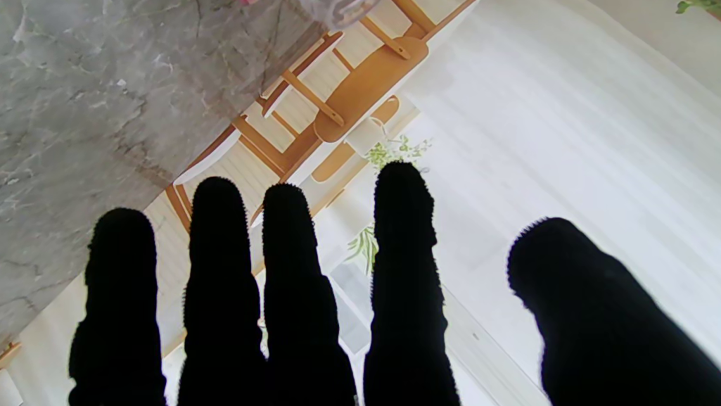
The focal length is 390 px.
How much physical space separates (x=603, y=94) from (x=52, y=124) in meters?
0.533

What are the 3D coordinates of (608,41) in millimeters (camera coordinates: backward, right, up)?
(-459, 281, 185)

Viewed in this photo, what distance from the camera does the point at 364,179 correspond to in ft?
1.610

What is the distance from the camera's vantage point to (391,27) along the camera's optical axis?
1.678 feet

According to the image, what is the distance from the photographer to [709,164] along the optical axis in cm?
43.1

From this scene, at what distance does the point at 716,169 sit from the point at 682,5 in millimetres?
186

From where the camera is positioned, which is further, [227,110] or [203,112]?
[227,110]

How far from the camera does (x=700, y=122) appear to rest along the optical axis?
43.6 centimetres

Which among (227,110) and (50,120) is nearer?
(50,120)

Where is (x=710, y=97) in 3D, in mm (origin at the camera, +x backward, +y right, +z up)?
(-438, 372, 113)

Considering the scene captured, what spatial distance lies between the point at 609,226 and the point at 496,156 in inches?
5.41

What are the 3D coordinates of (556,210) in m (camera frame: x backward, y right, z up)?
(-0.449, 0.217, -0.007)

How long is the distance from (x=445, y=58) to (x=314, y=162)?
0.212 metres

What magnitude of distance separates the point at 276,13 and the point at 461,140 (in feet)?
0.832

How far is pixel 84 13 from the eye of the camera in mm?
197

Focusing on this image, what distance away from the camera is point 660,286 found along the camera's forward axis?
0.426 meters

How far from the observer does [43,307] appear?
527 mm

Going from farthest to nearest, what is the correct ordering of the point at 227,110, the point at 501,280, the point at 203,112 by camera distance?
1. the point at 227,110
2. the point at 501,280
3. the point at 203,112

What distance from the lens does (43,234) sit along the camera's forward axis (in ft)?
1.160

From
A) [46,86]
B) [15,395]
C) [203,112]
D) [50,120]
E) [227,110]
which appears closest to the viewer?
[46,86]

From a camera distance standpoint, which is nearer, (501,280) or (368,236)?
(501,280)

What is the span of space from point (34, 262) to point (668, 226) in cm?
68.0

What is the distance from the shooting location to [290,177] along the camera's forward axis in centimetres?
51.2
